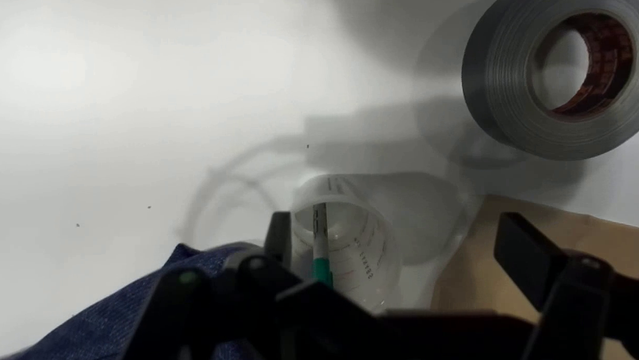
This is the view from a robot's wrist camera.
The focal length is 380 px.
Distance of the green pen located at (322,244) from the lens in inches? No need to be exact.
Answer: 12 in
how far is the green pen located at (322,244) from the surface at (118,344) in real life
Answer in inches. No need to be exact.
Answer: 8 in
Tell me how far into the scene the surface at (511,274) sits, measured from the camera. Answer in inches. No need to be exact.
Answer: 6 in
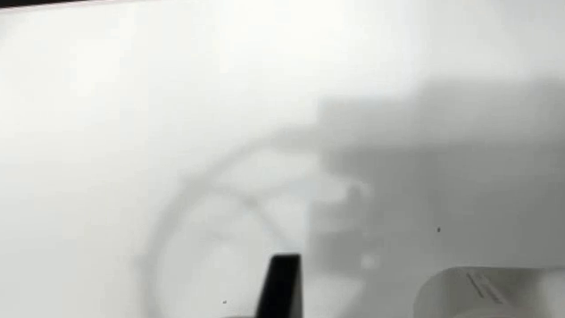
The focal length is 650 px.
Distance of the white desk located at (10,159) from the lens in inches? No need to be exact.
Answer: 18 in
how far is the white desk located at (10,159) from the surface at (316,57) in real life
Answer in inches. No need to be exact.
Answer: 8 in
Tell me how far into the scene the surface at (496,116) sits, measured from the camera. Answer in inches. No need to be exact.
Answer: 17 in
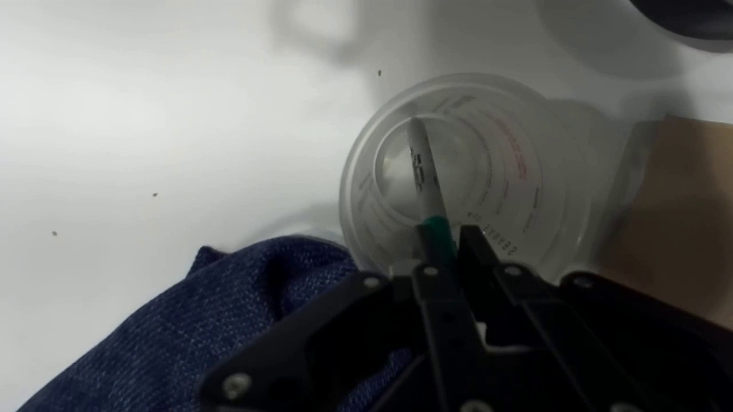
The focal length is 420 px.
Distance of the green pen located at (429,191) from the lens in inches? No need to be exact.
Answer: 8 in
how far is the surface at (118,46) from the green pen located at (429,191) in real life
Answer in inches. No need to be exact.
Answer: 8 in
Tell me how far into the scene the surface at (678,249) sits, measured from the camera. Answer in inches. No need to be exact.
Answer: 11 in
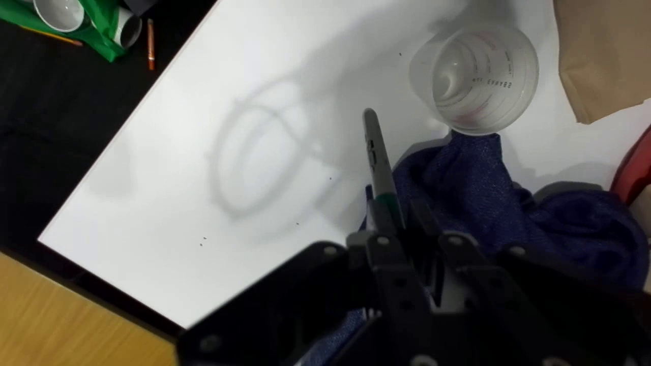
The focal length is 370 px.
Distance of the green wrapping located at (105,49) from the lens in inches? No need to be exact.
Answer: 38 in
how far is the green pen located at (379,152) from the thin brownish stick located at (151,44) in real life
Answer in inches. No need to be exact.
Answer: 41 in
Tell me how far into the scene the thin brownish stick located at (151,44) sits, measured from the camera. Answer in inches. No need to be exact.
Answer: 40 in
